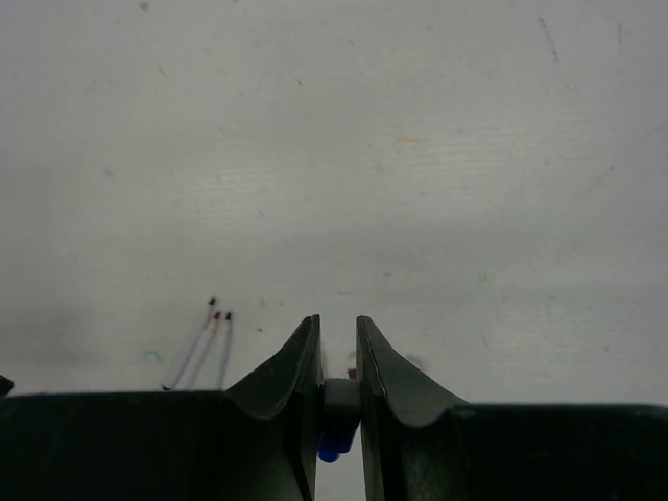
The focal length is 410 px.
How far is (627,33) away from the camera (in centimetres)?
23.2

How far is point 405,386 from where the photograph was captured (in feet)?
0.274

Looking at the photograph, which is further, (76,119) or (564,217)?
(76,119)

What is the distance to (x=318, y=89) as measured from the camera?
27.4 cm

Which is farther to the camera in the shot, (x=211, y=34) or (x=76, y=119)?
(x=76, y=119)

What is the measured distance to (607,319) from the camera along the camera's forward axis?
251 millimetres

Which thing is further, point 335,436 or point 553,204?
point 553,204

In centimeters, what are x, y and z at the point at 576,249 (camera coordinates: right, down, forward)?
(14.4, -0.4, 25.0)

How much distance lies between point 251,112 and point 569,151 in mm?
208

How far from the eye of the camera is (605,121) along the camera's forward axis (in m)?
0.240

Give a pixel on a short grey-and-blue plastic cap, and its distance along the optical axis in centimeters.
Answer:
(336, 405), 11.3 centimeters

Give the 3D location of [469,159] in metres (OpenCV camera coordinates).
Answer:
(0.080, -0.062, 0.258)

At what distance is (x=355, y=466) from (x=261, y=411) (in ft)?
0.866

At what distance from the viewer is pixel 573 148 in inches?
9.64

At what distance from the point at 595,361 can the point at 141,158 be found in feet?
1.133

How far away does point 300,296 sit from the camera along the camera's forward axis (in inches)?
11.54

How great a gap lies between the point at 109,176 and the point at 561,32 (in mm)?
327

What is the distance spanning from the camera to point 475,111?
0.834 feet
